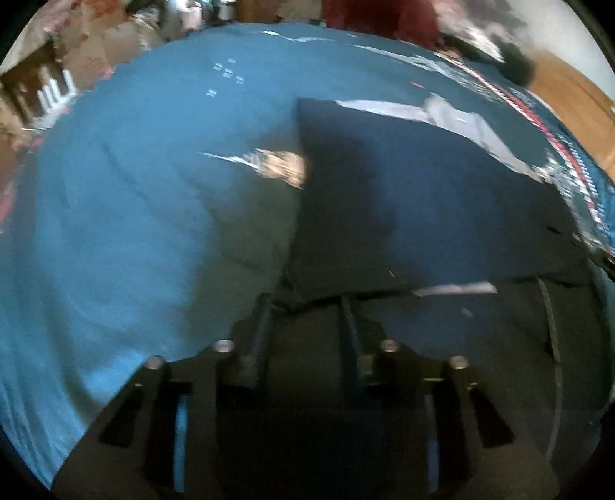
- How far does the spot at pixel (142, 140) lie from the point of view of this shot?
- 16.0 centimetres or so.
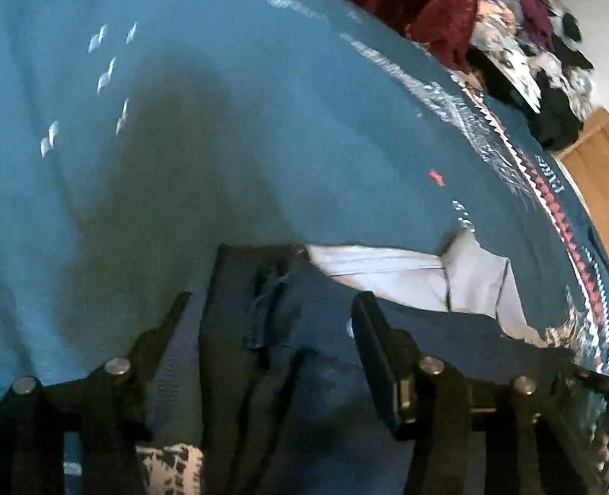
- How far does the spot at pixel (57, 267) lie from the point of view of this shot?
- 11.0 centimetres or so.
